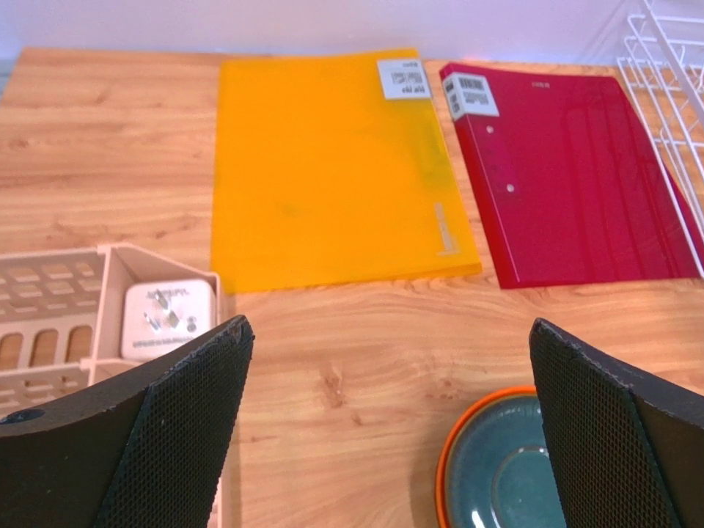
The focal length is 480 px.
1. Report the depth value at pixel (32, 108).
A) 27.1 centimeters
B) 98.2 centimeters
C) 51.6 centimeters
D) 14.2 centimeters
C)
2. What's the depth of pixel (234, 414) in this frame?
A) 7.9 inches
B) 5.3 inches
B)
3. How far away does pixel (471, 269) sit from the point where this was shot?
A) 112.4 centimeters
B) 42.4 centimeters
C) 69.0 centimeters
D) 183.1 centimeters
B)
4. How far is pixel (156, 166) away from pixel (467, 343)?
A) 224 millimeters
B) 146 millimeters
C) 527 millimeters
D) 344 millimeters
D)
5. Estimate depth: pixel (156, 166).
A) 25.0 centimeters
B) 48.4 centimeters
B)
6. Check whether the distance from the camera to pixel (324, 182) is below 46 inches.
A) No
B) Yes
B)
